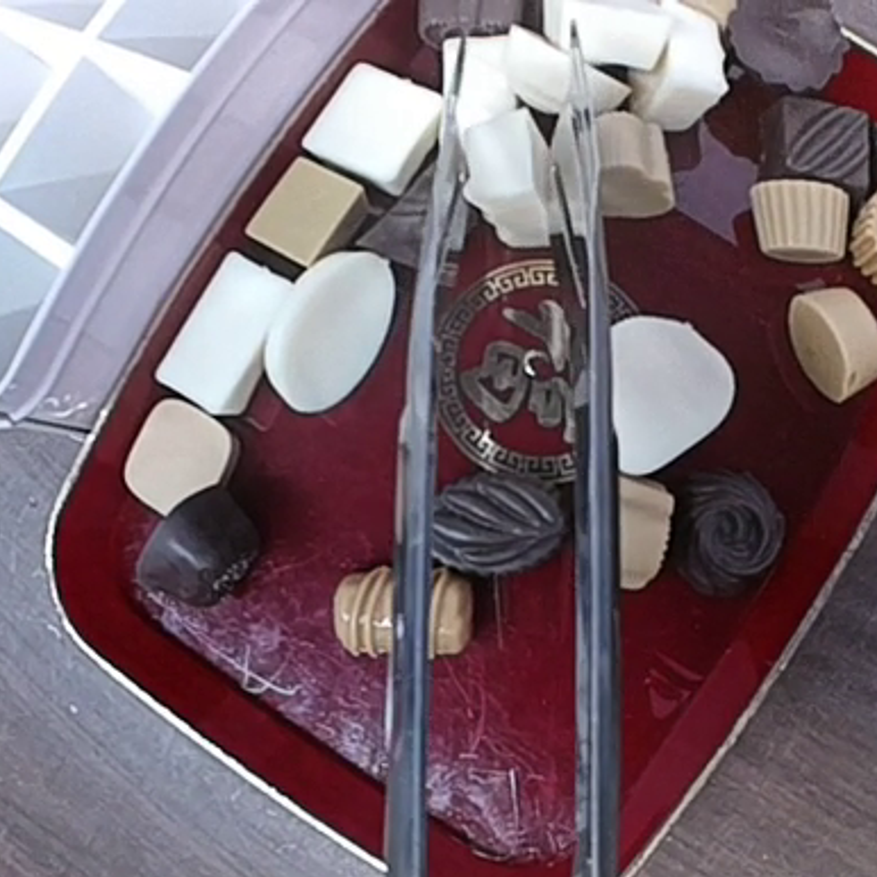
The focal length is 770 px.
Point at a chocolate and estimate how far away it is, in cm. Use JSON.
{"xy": [730, 521], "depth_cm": 16.3}
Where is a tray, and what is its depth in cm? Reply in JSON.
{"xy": [251, 675], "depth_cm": 19.1}
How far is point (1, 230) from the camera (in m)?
0.149
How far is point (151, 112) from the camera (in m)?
0.171
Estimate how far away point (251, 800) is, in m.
0.194
